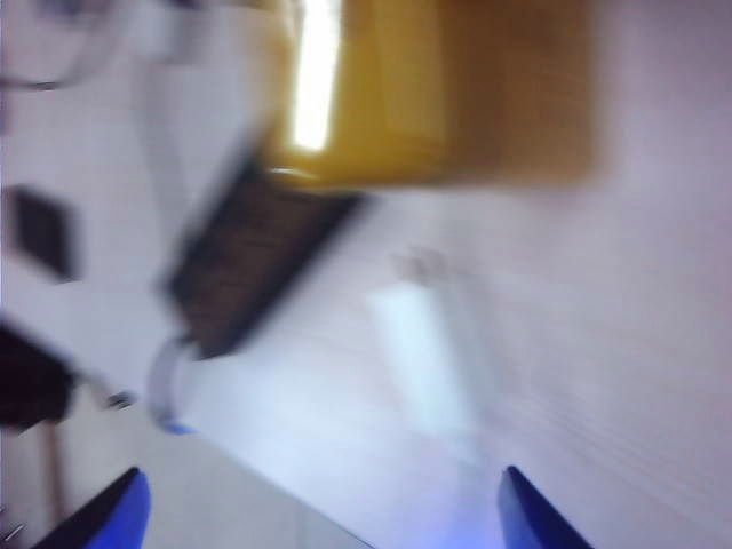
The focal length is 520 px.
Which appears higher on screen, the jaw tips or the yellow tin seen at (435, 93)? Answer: the yellow tin seen at (435, 93)
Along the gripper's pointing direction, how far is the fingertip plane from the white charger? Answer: 6.3 inches
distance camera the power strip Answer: 12.6 inches
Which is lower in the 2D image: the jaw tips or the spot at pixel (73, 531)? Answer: the spot at pixel (73, 531)
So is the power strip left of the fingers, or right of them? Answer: left
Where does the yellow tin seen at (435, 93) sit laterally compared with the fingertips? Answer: 0.9 inches right
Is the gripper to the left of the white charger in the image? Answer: yes
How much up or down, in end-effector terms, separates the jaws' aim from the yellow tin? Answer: 2.1 inches up
